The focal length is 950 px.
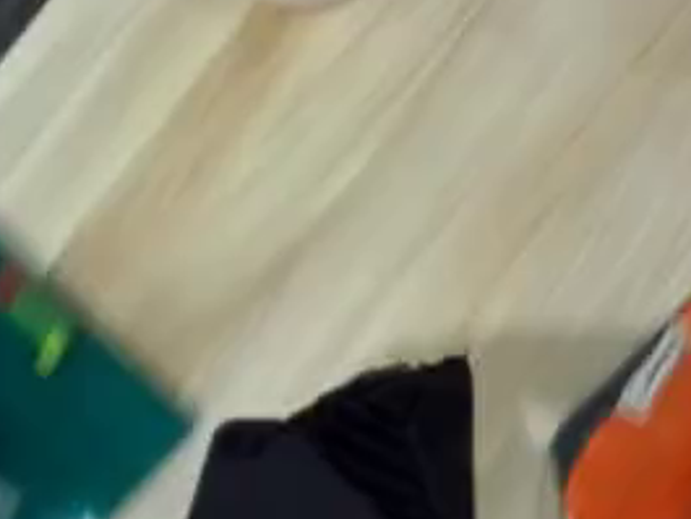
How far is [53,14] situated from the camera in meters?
0.480

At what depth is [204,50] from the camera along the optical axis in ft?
1.494

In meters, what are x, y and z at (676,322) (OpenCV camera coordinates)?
(0.122, 0.023, 0.336)

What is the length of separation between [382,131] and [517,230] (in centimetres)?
7.6

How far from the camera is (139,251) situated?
0.442 metres

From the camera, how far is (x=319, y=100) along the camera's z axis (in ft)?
1.428

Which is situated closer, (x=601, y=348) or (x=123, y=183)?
(x=601, y=348)

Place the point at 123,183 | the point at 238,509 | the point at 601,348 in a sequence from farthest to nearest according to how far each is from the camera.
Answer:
the point at 123,183 > the point at 601,348 > the point at 238,509

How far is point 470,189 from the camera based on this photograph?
40.8cm

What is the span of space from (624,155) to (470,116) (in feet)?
0.227

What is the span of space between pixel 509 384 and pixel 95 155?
218 millimetres

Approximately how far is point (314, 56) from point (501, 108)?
90 millimetres

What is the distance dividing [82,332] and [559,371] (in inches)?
8.26

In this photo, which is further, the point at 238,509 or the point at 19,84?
the point at 19,84

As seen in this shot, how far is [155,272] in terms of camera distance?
1.435ft

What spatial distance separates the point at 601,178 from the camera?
394mm

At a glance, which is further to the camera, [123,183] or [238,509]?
[123,183]

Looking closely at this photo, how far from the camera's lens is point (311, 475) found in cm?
13.3

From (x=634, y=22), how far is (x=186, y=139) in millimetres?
207

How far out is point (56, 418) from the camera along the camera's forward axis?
430mm

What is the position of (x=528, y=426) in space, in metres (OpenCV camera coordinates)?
(0.075, 0.068, 0.379)

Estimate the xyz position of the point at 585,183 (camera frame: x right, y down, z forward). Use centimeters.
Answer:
(10.2, -3.2, 39.5)

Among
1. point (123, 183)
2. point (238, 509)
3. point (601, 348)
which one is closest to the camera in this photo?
point (238, 509)
